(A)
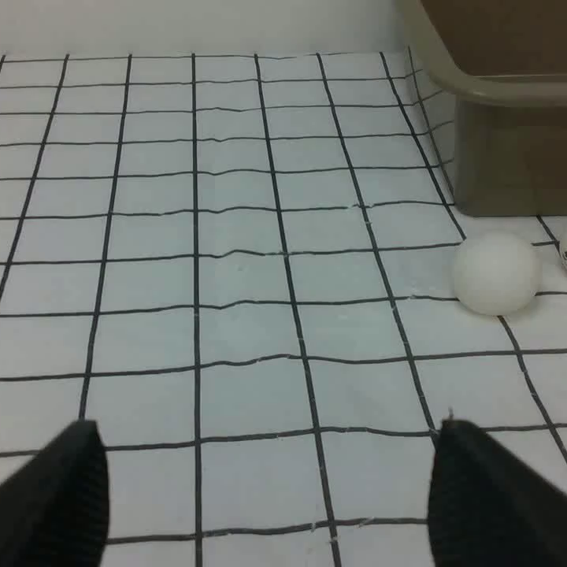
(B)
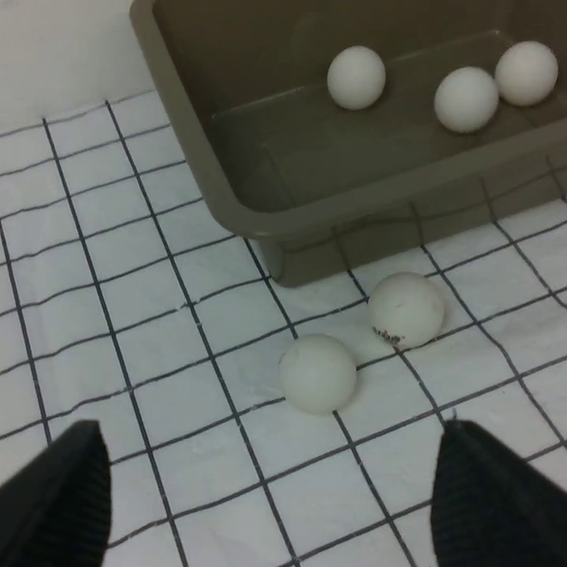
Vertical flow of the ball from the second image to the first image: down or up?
down

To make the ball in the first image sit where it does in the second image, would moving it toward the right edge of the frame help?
no

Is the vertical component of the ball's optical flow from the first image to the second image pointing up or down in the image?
up

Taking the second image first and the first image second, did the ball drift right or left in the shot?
right

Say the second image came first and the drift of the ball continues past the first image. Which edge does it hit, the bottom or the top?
the bottom

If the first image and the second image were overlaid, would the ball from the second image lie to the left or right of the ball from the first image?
left

